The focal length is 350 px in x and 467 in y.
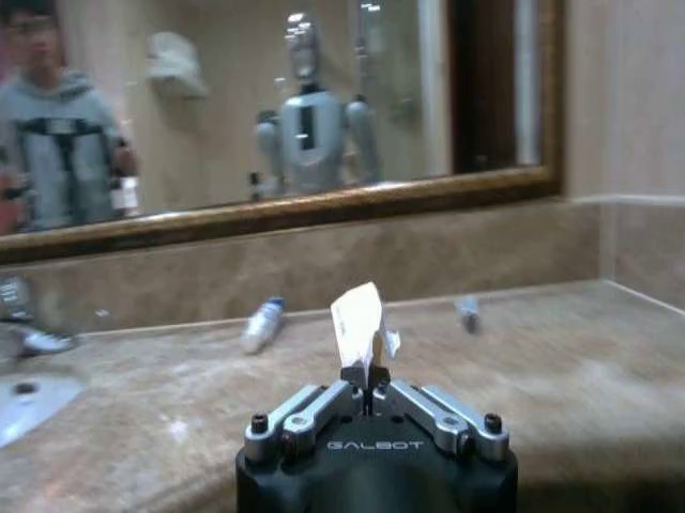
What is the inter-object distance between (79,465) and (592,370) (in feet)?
1.865

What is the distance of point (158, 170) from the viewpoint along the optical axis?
8.195ft

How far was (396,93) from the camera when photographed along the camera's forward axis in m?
2.503

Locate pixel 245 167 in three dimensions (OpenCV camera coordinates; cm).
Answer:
(-85.8, -63.2, 299.2)

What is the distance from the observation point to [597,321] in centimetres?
52.0

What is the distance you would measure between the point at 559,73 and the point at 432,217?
0.297 metres

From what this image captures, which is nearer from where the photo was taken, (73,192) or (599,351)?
(599,351)

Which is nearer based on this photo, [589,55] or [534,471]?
[534,471]

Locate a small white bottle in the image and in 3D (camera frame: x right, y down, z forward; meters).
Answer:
(262,320), at (-0.139, 0.069, 0.585)

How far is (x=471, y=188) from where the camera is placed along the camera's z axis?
65.7cm

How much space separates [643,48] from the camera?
56.8 cm

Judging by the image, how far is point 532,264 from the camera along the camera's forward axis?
67.8 centimetres

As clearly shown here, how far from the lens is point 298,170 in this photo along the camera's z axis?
4.995 feet

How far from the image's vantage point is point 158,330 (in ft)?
2.375

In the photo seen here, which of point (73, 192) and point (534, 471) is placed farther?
point (73, 192)

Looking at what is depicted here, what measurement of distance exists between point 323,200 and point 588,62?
0.528 m

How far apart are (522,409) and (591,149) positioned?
50.0cm

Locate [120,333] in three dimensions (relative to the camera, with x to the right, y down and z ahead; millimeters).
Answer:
(-476, 109, 735)
